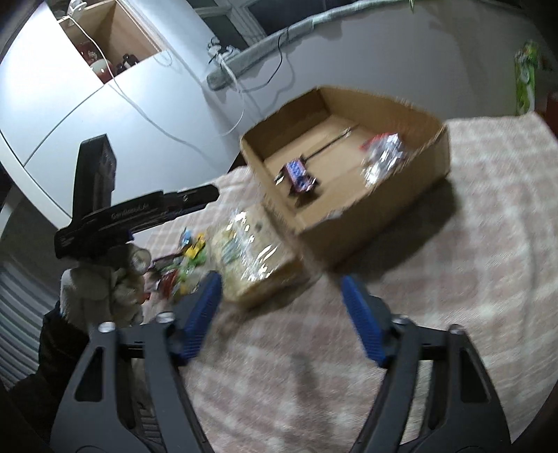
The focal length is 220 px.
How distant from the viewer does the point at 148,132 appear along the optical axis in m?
0.488

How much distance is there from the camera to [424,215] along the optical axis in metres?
0.165

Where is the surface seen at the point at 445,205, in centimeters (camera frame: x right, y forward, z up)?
(15.3, 15.7, 1.3)

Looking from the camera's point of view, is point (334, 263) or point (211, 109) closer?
point (334, 263)

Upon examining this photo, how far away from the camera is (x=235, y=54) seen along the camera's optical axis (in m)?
0.653

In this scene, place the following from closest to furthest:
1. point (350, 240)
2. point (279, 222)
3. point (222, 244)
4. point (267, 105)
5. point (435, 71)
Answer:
point (350, 240), point (279, 222), point (222, 244), point (435, 71), point (267, 105)

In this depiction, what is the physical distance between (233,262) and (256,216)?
0.057m

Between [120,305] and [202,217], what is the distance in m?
0.228

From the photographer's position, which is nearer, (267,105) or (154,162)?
(154,162)

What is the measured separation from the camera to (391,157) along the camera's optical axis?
0.181m

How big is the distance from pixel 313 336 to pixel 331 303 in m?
0.032

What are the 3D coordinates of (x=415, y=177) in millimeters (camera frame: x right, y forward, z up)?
(104, 140, 33)

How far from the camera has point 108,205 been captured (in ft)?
0.569

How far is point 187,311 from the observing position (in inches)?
3.15

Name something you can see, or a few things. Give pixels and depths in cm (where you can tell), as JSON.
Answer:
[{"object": "cloth", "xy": [471, 265]}, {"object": "small packets", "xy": [181, 261], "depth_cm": 31.4}, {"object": "box", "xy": [349, 230], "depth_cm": 15.1}, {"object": "clear packet", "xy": [384, 153]}, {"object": "bread bag", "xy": [248, 258], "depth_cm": 20.4}, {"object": "chocolate bar", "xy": [300, 174], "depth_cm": 25.4}]

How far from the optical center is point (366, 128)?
0.272 m

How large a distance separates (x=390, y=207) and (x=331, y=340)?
11.3 cm

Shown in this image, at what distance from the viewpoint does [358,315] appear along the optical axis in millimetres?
88
